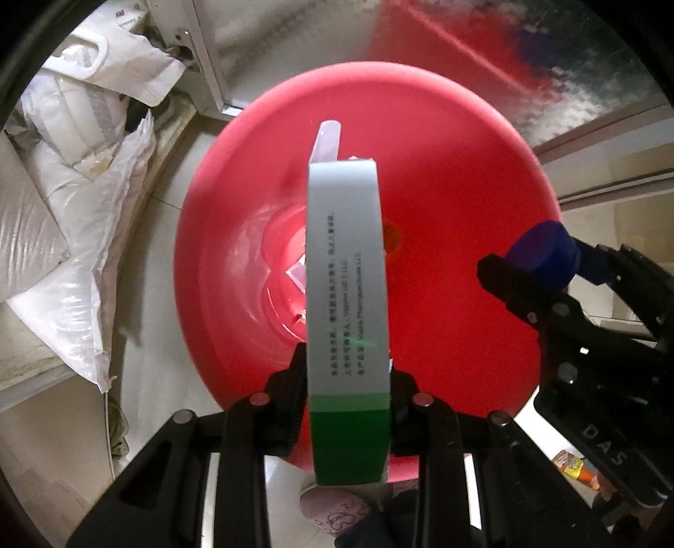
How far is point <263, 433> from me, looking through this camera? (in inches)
Maybe 2.5 in.
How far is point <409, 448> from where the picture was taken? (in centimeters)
Maybe 6.2 cm.
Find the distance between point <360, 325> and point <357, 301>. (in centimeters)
Roughly 0.6 cm.
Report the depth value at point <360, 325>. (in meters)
Roughly 0.068 m.
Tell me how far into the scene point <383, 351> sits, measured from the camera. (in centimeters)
Point <383, 351> sits about 6.7 cm away.
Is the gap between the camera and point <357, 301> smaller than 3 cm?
Nope
